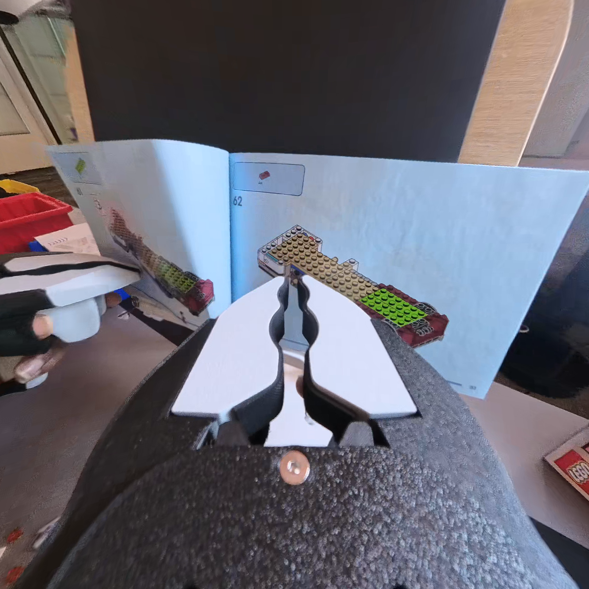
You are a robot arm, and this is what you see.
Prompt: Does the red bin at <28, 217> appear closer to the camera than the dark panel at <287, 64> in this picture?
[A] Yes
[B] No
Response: B

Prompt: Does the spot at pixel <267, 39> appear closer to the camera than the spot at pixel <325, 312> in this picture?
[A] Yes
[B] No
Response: B

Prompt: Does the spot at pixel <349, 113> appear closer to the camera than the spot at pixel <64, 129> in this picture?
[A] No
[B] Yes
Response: B

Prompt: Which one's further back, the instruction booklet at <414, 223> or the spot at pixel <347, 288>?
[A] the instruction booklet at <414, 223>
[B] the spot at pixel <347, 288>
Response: B

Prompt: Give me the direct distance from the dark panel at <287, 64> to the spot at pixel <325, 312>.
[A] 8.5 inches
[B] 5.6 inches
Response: B

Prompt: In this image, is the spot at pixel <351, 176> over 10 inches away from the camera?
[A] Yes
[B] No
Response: B

